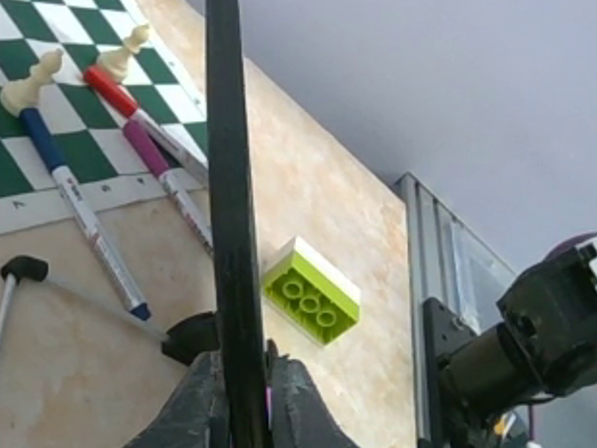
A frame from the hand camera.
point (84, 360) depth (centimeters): 40
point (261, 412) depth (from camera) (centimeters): 12
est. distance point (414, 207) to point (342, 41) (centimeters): 19
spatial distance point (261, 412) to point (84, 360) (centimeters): 31
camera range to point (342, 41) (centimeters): 86
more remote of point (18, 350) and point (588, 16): point (588, 16)
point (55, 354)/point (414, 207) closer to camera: point (55, 354)
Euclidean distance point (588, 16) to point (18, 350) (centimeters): 66
